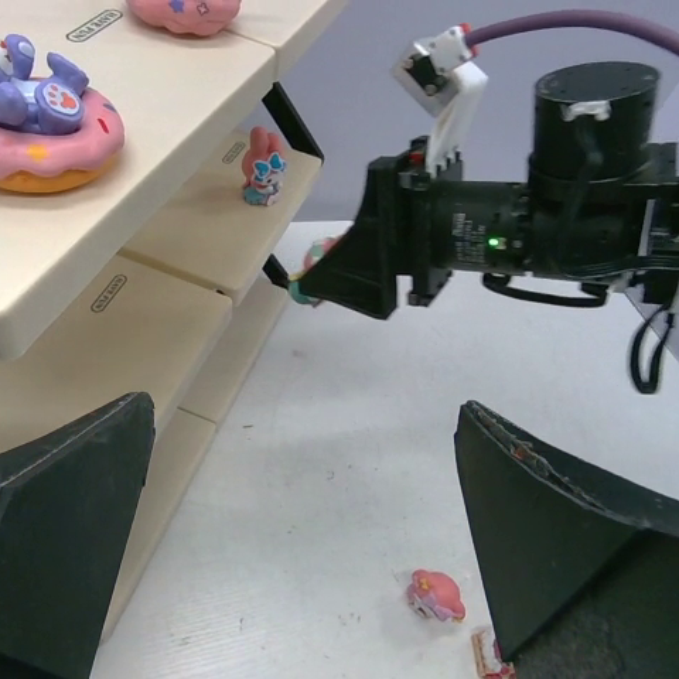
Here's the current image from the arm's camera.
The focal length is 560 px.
How far is it, along the gripper's heading, from the fingertips to the black oval-outlined label near (x=118, y=282)? Tell me briefly.
Answer:
Something like 23.6cm.
Which way is the black oval-outlined label near (x=118, y=282), left or right of the gripper jaws? Tell me briefly.
Answer:
Hmm, left.
Must the end effector translate rightward to align with the pink figurine near (x=432, y=593)? Write 1 for yes and 0 for no.
Answer:
1
Tell me how much farther the gripper must advance to line up with the pink figurine near (x=432, y=593). Tell me briefly.
Answer:
6.9cm forward.
